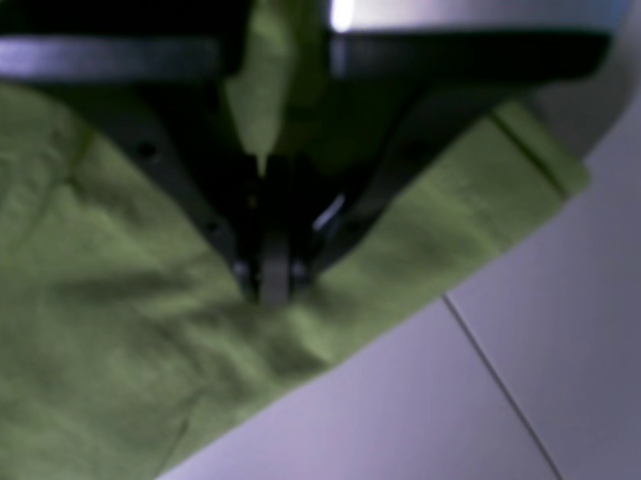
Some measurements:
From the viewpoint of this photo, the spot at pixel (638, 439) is 12 cm away.
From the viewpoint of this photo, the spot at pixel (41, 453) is 13 cm away.
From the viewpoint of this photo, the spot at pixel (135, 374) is 12 cm away.
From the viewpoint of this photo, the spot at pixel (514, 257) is 12 cm away.
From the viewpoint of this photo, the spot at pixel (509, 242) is 11 cm away.
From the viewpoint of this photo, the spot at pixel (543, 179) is 11 cm away.
